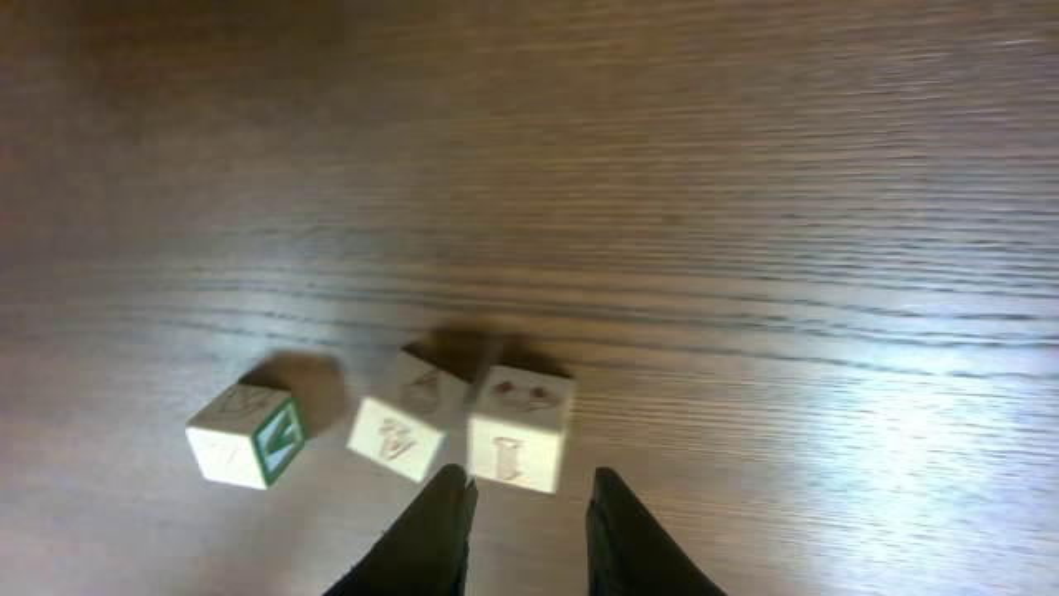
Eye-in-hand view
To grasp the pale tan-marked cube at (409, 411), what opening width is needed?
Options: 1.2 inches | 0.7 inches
1.2 inches
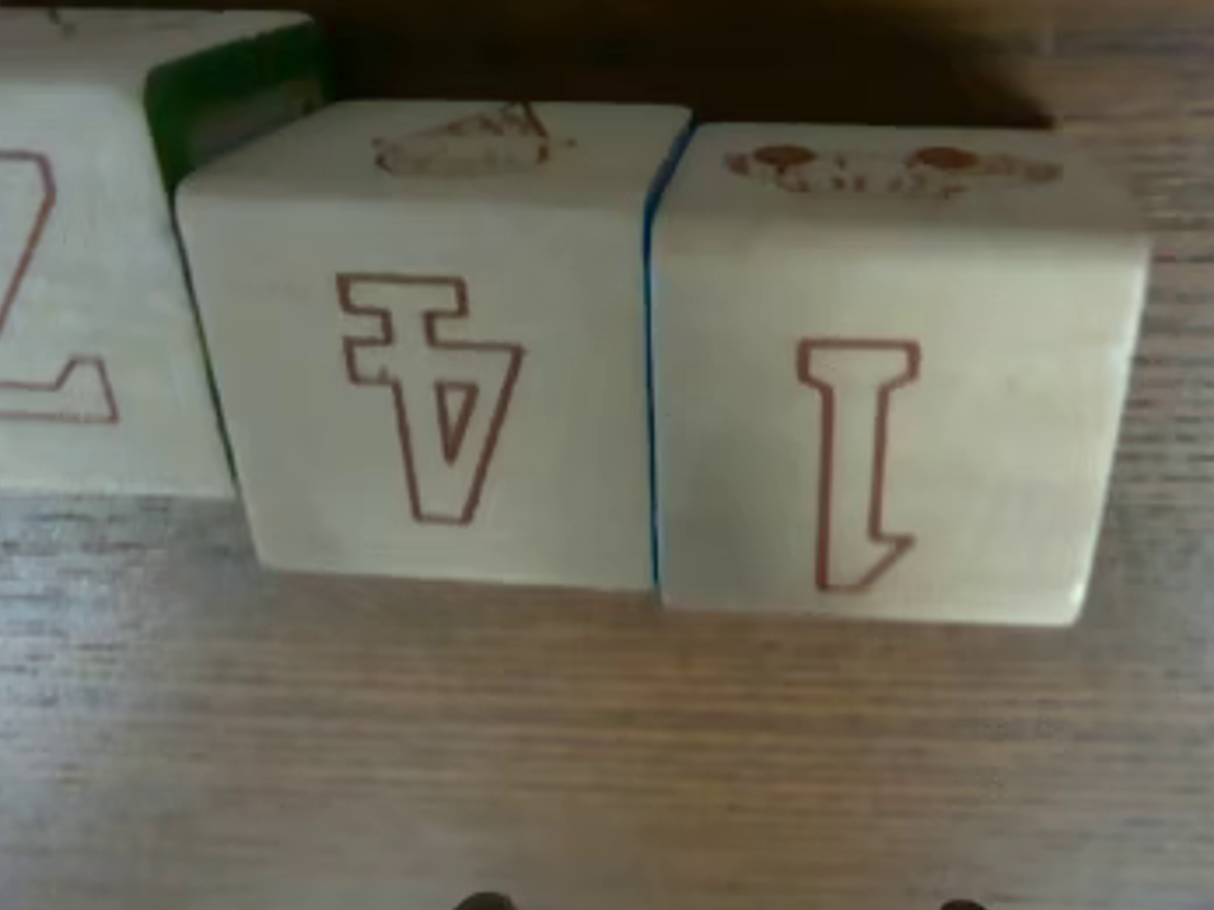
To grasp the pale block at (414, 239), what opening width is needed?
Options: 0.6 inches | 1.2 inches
1.2 inches
